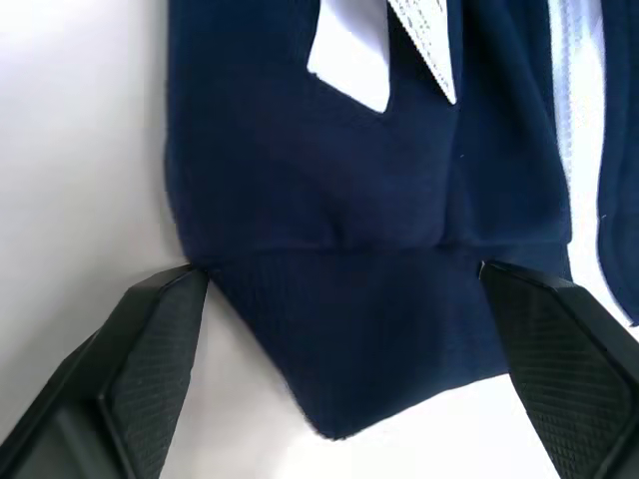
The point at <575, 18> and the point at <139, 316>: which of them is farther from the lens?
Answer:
The point at <575, 18>.
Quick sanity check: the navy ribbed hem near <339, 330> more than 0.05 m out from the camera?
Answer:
Yes.
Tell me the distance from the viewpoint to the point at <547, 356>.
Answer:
0.073 m.
